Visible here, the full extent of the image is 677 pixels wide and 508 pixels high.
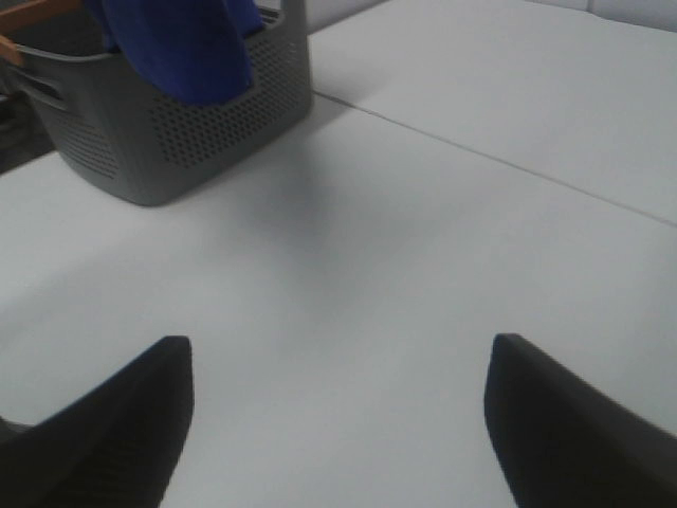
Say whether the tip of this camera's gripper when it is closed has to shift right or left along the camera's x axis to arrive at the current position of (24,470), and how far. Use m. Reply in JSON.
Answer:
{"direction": "left", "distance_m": 0.040}

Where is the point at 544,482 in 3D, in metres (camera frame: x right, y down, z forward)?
(0.036, 0.043, 0.094)

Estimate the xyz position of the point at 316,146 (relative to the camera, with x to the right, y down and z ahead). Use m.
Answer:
(-0.031, -0.125, 0.738)

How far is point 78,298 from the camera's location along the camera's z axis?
21.49 inches

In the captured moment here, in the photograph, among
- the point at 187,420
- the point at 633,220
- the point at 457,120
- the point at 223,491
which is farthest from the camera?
the point at 457,120

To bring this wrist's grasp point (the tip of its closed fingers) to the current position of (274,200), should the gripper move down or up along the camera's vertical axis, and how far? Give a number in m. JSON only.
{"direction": "up", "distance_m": 0.075}

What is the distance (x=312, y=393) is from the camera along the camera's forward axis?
440 mm

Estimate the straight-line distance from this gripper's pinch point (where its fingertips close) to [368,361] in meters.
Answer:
0.353

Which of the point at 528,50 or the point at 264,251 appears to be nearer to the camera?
the point at 264,251

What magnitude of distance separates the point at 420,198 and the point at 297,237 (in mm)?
156

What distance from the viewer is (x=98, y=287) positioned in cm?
55.6

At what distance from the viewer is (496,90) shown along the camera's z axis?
82.3 centimetres

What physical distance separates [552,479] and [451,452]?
0.337 meters

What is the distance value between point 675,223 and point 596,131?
197 millimetres

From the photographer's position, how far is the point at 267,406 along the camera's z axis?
432mm

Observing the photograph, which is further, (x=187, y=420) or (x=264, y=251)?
(x=264, y=251)

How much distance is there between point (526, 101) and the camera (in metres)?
0.790

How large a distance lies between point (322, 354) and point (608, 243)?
12.49 inches

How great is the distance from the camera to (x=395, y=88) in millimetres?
860

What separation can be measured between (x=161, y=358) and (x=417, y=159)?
62.2 centimetres

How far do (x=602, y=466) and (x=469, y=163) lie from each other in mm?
631

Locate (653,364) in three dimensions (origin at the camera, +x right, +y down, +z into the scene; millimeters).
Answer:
(261, 107, 445)

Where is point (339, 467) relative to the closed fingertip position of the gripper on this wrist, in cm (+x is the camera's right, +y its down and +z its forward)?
(0.0, 14.1, 27.6)

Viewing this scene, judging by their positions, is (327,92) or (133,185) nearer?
(133,185)

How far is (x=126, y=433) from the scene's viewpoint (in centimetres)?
8.6

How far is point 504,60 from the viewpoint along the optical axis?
906 mm

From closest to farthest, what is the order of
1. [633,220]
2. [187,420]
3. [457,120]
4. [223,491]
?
1. [187,420]
2. [223,491]
3. [633,220]
4. [457,120]
